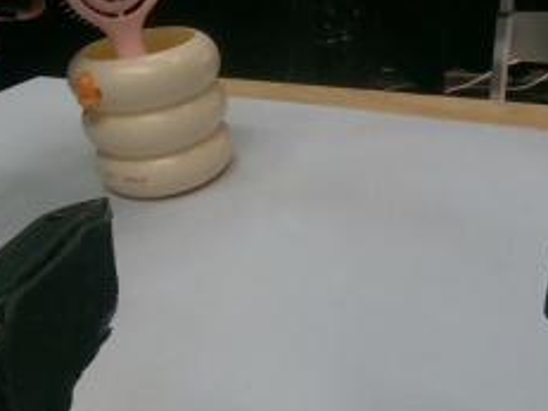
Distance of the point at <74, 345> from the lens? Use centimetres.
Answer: ~8.2 cm
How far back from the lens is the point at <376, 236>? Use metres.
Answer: ~0.298 m
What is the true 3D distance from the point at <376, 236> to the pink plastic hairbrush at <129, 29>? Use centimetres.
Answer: ~20.4 cm
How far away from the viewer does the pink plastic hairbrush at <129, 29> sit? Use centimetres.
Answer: ~33.2 cm
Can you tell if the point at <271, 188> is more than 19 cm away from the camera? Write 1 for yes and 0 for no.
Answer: 1
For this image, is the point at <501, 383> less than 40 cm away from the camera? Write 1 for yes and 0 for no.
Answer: 1
